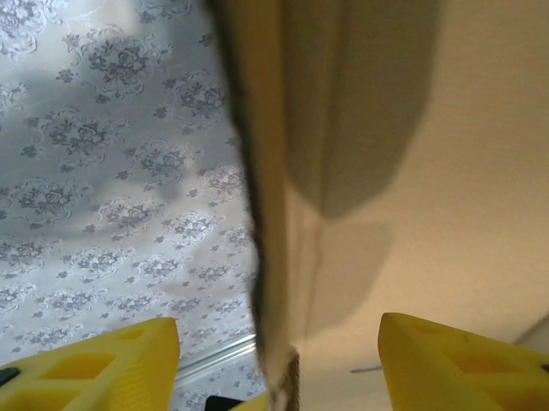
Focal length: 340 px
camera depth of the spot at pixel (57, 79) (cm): 29.2
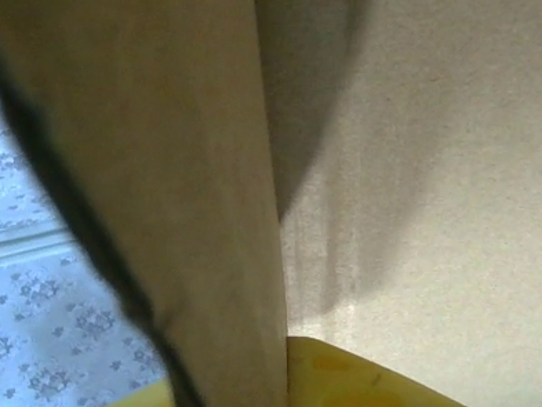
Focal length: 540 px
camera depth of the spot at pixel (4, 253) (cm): 71.4
